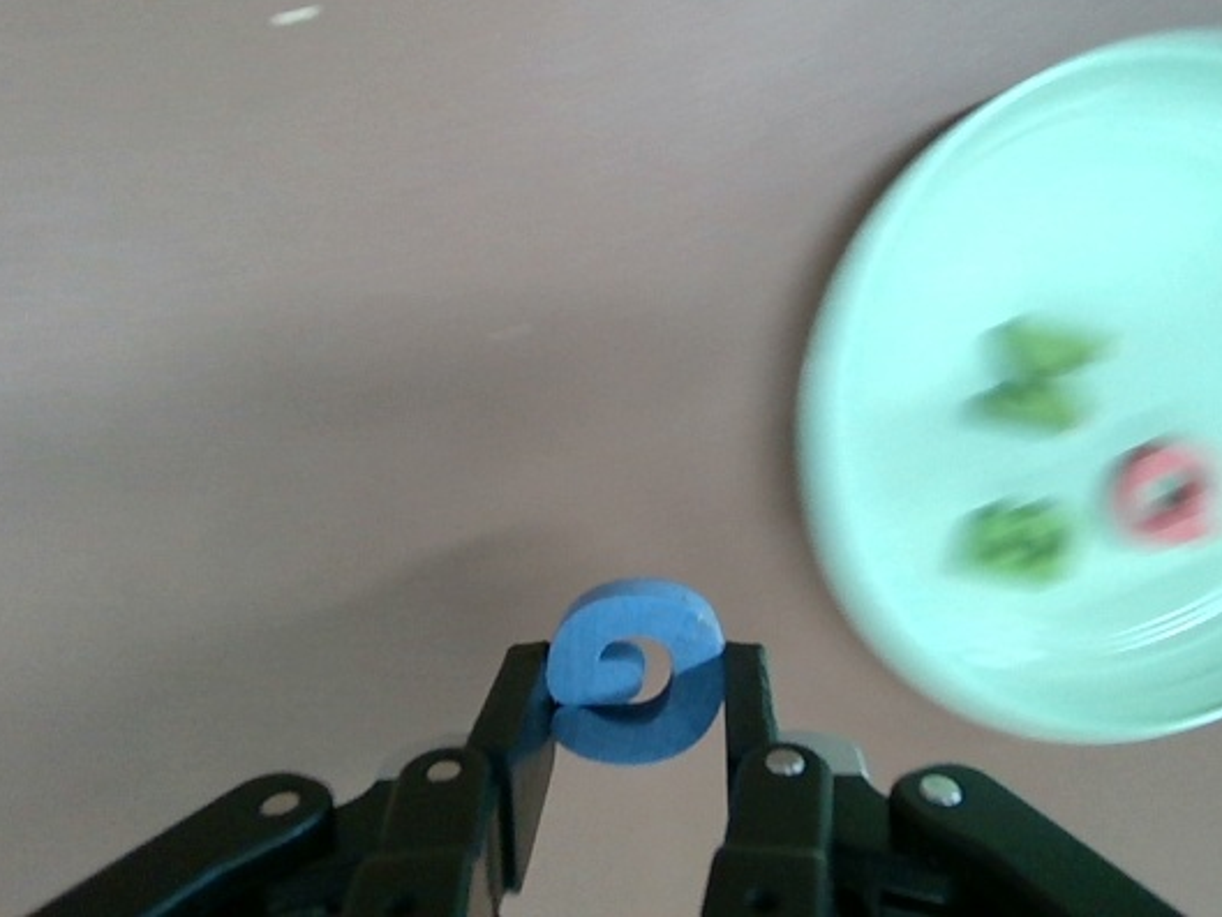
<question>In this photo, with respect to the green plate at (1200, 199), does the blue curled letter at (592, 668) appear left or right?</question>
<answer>left</answer>
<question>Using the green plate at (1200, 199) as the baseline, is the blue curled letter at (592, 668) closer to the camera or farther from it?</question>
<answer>closer</answer>
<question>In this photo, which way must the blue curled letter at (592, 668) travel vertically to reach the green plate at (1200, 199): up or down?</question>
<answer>up</answer>
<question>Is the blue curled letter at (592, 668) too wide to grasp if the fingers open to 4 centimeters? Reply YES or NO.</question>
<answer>NO</answer>
